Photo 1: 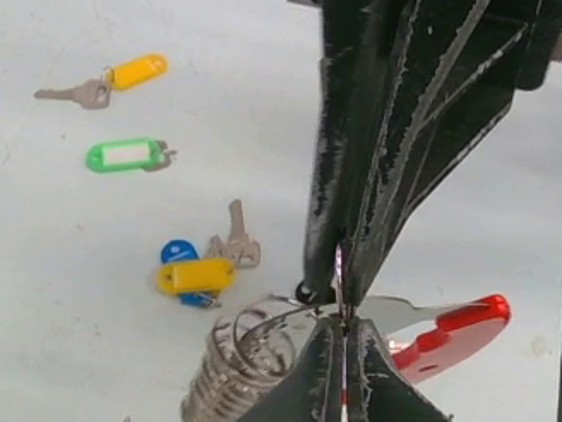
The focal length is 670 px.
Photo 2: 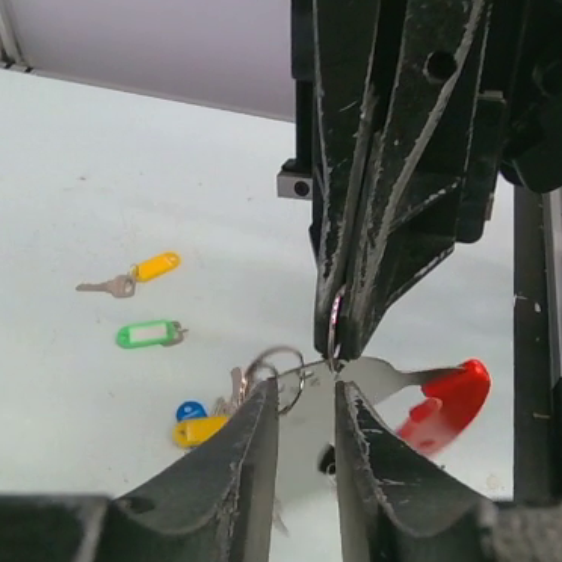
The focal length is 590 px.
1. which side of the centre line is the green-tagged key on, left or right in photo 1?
left
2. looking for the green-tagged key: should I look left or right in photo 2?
left
